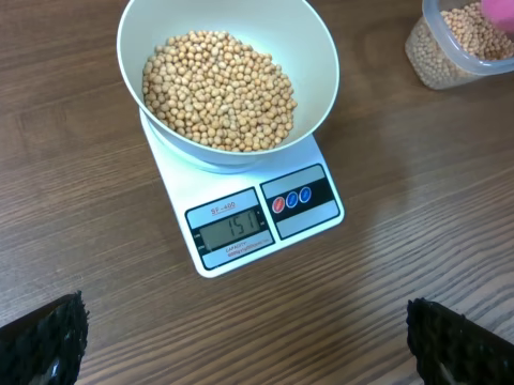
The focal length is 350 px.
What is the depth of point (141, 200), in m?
0.316
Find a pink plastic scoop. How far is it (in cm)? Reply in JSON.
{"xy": [513, 21], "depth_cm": 36.7}
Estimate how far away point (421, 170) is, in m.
0.392
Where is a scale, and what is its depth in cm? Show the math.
Location: (251, 208)
Opposite edges: (169, 197), (314, 141)
Apparent size = √((314 - 169)² + (197 - 141)²) = 155 px
Real size ≈ 14.9 cm
Distance = focal length × real size / apparent size = 350 × 14.9 / 155 = 33.6 cm
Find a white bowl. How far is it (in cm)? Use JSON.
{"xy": [280, 26], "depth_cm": 31.3}
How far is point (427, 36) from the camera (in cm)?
38.3
